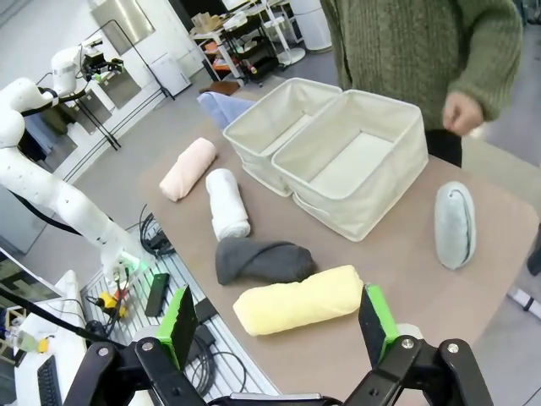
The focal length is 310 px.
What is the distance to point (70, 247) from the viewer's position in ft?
9.383

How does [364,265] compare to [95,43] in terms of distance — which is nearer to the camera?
[364,265]

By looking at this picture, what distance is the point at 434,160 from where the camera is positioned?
2.109ft

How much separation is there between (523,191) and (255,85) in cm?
275.5

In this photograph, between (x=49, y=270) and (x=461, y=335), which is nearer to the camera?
(x=461, y=335)

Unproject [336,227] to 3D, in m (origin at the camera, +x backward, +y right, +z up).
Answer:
(-0.619, 0.133, -0.035)

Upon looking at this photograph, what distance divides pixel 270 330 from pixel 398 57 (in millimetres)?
643

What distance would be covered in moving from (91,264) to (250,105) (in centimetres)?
235.1

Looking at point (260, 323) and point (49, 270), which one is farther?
point (49, 270)

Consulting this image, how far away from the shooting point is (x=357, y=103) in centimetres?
70.0

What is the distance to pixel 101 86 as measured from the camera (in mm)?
3484

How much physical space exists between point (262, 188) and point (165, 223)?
32.7cm

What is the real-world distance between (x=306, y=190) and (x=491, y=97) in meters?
0.411

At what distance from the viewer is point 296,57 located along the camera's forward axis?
3.150 metres

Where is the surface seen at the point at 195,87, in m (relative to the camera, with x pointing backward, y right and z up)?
(-3.866, -1.022, 1.661)

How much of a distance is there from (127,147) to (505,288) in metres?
4.048

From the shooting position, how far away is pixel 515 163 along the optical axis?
1.437m

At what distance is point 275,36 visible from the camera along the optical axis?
3106mm

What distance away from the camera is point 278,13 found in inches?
118.51

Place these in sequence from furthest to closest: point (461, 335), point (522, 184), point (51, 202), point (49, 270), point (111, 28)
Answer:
point (111, 28) → point (49, 270) → point (522, 184) → point (51, 202) → point (461, 335)

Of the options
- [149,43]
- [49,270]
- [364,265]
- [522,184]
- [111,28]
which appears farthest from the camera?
[149,43]

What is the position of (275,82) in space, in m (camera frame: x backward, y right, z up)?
(-3.030, 0.043, 1.333)

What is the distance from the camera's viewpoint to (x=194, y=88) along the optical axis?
3866 mm
